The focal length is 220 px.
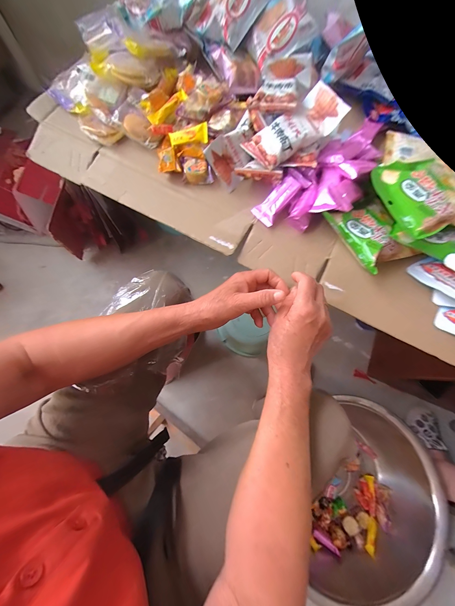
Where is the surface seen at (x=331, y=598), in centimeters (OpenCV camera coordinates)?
(23.8, 67.8, 51.3)

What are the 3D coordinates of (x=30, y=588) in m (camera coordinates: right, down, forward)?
(-0.139, 0.202, 0.159)

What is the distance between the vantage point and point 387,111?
1.475 ft

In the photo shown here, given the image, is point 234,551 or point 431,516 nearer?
point 234,551

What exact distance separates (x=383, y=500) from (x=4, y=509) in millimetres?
879

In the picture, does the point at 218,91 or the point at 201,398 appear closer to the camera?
the point at 218,91

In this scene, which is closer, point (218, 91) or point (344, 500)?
point (218, 91)

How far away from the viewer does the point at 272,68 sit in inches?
14.80

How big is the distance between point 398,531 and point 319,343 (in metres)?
0.726

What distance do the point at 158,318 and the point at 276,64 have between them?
45.6cm

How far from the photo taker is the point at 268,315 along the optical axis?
0.343 metres

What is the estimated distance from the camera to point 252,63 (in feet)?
1.438

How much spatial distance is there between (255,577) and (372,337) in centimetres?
80.8

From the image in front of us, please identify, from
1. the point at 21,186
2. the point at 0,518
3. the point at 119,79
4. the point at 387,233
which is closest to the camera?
the point at 0,518

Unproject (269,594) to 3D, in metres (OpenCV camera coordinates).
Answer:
(0.036, 0.253, 0.194)

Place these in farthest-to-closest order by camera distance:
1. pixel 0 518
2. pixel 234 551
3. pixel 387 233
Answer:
pixel 387 233 > pixel 234 551 > pixel 0 518

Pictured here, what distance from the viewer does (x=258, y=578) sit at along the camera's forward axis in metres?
0.204

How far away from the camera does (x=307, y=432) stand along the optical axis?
254 mm

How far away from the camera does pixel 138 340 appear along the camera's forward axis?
29.8 centimetres

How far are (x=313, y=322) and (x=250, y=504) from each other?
0.207m

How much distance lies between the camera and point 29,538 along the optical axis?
0.178 metres

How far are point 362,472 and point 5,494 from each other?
867 mm

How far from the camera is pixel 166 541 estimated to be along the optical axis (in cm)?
28.3
